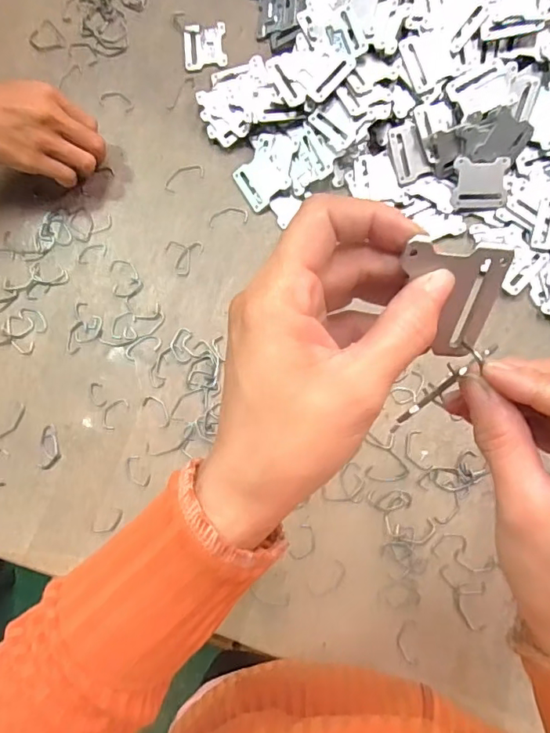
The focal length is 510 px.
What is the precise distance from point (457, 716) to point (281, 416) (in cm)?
31.4

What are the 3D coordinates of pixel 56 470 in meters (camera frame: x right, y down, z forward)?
(-0.202, 0.096, 0.476)

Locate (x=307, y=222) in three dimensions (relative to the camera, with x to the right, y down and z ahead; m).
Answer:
(0.011, -0.050, 0.180)

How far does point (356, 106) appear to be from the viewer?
0.467m

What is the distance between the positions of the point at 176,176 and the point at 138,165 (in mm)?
42

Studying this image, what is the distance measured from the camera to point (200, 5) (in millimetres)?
550

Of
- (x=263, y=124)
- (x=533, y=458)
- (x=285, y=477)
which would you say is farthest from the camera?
(x=263, y=124)

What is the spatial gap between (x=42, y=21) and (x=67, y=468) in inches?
19.02

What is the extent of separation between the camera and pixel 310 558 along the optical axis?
1.480 feet

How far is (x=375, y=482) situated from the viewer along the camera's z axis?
1.502 ft

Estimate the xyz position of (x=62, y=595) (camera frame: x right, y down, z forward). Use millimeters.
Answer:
(-89, 96, 216)

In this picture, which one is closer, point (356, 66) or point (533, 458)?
point (533, 458)

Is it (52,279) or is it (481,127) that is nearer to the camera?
(481,127)

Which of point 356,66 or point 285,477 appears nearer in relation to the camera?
point 285,477

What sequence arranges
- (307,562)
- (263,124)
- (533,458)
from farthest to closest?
1. (263,124)
2. (307,562)
3. (533,458)

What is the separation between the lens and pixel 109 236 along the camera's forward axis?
51.4 centimetres

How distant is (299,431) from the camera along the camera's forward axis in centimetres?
17.5

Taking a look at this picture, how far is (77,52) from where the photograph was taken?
1.816 ft

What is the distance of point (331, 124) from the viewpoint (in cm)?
48.1

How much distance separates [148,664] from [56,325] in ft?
1.233

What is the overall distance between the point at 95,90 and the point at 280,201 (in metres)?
0.238

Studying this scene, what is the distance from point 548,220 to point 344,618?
0.396m

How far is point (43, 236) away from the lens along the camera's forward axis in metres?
0.517
